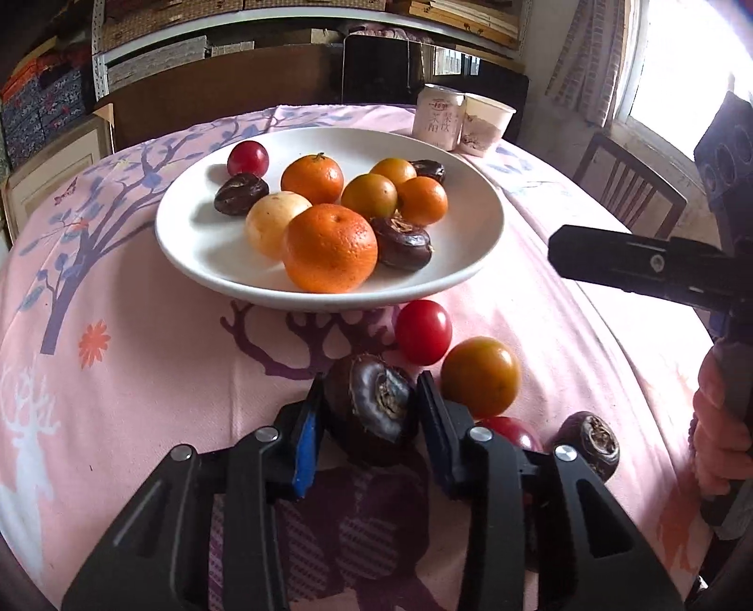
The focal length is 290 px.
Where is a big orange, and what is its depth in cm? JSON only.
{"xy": [329, 247], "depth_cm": 12.1}
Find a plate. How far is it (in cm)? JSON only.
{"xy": [197, 245], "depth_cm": 16.1}
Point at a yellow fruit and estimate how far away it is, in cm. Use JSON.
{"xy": [481, 376], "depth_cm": 10.6}
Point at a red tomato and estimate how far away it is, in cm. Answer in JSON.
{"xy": [422, 332], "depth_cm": 12.6}
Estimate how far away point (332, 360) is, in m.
0.14
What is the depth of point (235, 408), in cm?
11.4
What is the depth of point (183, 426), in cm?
10.4
